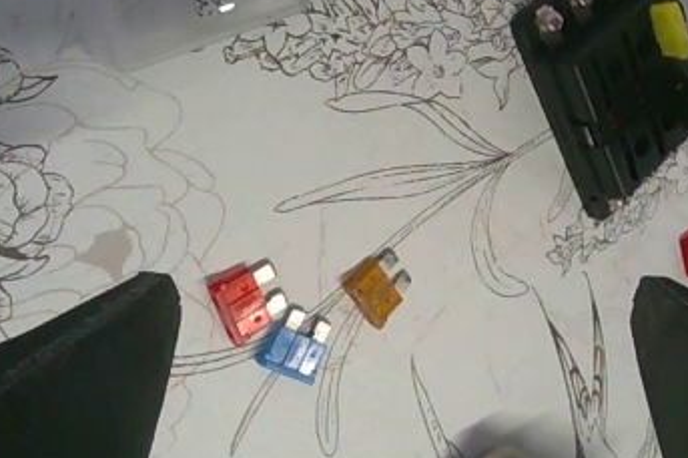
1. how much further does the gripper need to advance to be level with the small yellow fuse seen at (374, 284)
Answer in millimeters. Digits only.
50
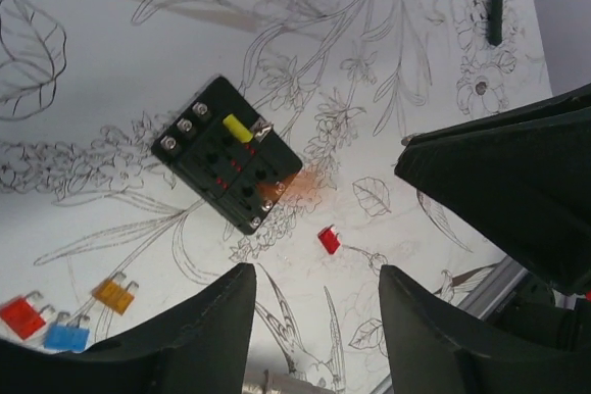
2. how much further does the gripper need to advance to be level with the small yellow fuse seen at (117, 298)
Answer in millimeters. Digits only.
30
